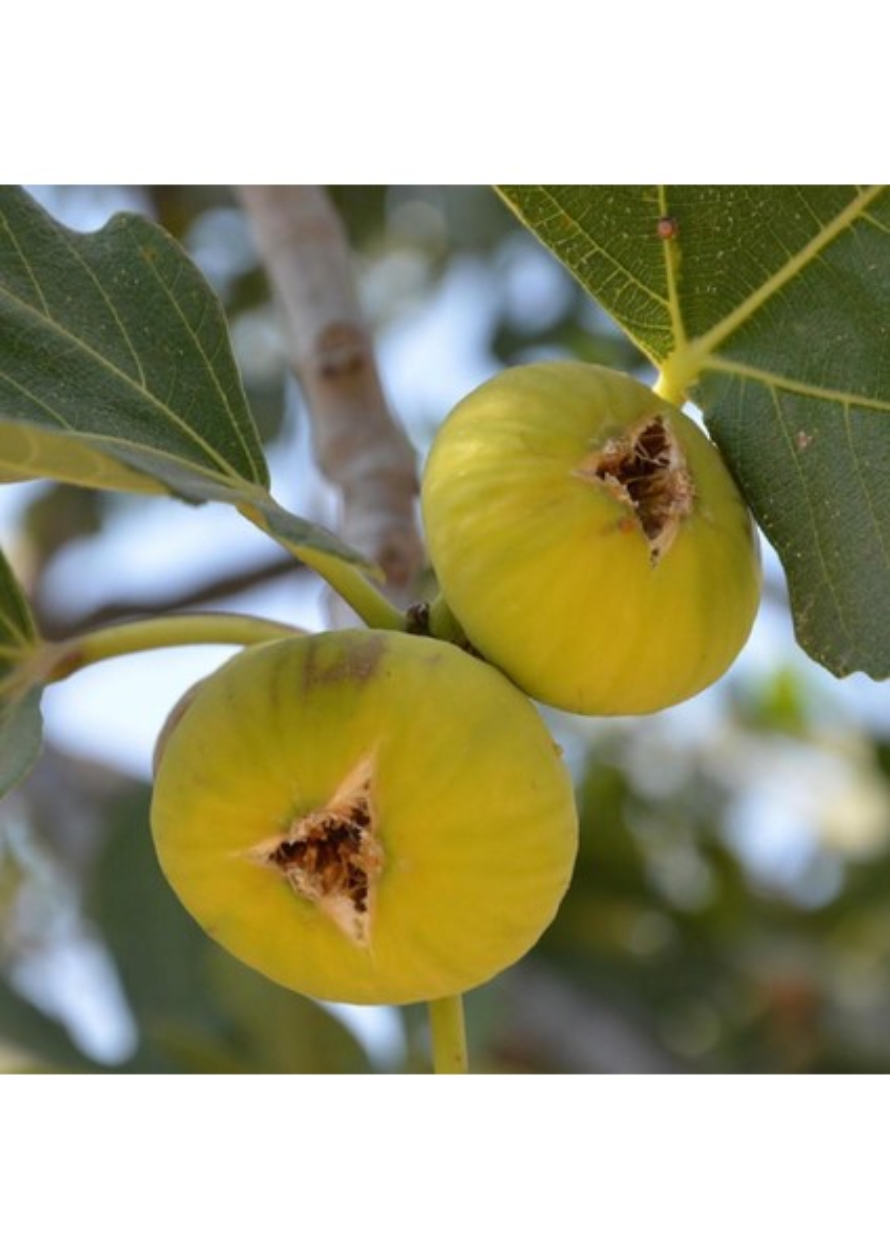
<question>If you stretched a string from the twig at [338, 374] straight to the surface at [429, 831], how long would it be (centimetres)? Roughly is fine. Leave out the unit.</question>
<answer>16</answer>
<question>The twig at [338, 374] and the fig at [366, 815]: which is further from the camera?</question>
<answer>twig</answer>
<question>Distance between the fig at [366, 815] and the fig stem at [156, 638] please
(in centimetres) Roughly is fine. Leave out the unit.</question>
<answer>5</answer>
